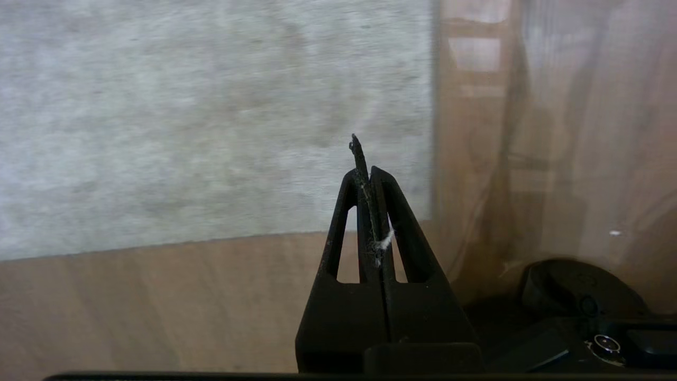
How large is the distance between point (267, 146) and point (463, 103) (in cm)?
27.2

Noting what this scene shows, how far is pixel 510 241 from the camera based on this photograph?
539mm

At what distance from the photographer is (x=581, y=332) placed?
368mm

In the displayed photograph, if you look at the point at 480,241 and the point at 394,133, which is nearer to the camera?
the point at 394,133

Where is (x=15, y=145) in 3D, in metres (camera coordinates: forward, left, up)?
(0.493, 0.467, 0.075)

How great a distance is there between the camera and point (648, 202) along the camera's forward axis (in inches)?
19.82

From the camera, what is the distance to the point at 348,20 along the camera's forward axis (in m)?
0.41

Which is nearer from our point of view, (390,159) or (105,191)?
(390,159)

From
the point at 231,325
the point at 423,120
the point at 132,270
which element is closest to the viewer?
the point at 423,120

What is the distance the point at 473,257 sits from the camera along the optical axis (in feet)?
1.82

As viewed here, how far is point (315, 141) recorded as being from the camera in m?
0.47

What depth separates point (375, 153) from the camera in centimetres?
47.2

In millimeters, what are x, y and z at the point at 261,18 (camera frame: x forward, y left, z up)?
(415, 95, 216)

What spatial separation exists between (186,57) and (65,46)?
156mm

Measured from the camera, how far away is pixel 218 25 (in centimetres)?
42.0

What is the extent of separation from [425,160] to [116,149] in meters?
0.44

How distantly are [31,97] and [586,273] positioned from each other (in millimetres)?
830

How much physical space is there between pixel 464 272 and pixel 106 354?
0.70 metres

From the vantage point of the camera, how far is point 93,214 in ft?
1.75

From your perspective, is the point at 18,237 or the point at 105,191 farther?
the point at 18,237

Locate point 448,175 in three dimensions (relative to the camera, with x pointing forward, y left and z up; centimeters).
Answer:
(49.9, -15.9, 3.0)

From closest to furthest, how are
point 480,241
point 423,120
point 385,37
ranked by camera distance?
1. point 385,37
2. point 423,120
3. point 480,241

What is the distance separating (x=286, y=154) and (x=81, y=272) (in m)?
0.43
